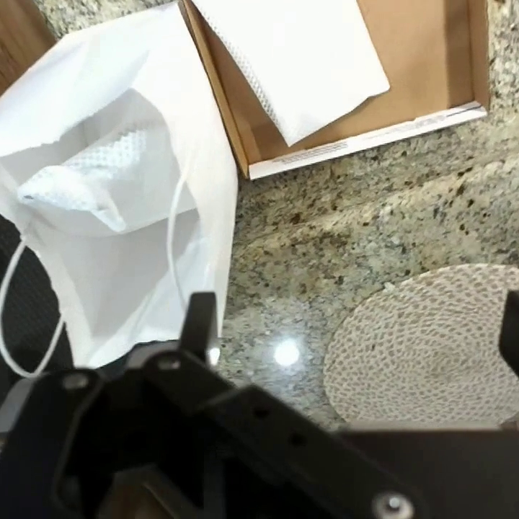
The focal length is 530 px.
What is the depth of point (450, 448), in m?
0.092
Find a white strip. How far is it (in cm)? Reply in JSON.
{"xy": [468, 112], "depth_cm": 68.5}
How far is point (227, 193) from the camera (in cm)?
57.8
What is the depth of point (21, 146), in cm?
36.5
